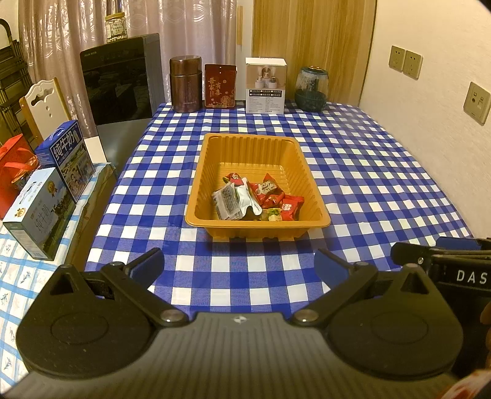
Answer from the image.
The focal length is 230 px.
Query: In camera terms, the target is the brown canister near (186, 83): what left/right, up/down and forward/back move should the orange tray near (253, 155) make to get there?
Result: left by 20.9 cm; up by 28.0 cm; forward by 16.2 cm
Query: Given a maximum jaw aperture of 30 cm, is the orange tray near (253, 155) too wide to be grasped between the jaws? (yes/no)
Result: no
